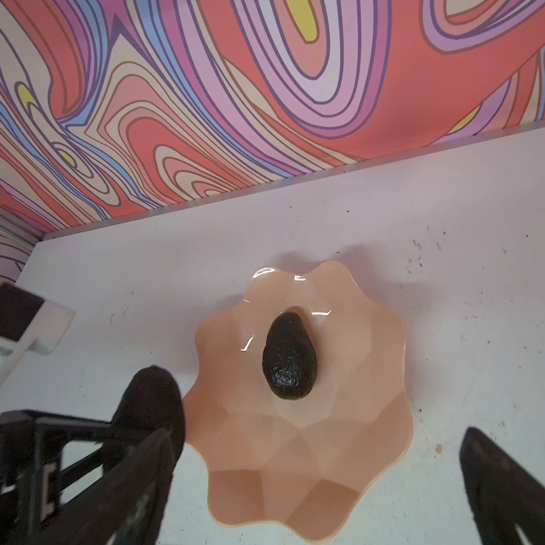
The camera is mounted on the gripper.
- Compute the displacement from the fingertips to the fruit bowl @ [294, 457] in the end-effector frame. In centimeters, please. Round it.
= 2 to the left / 22 down / 14 forward
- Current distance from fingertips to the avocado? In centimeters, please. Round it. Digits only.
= 23
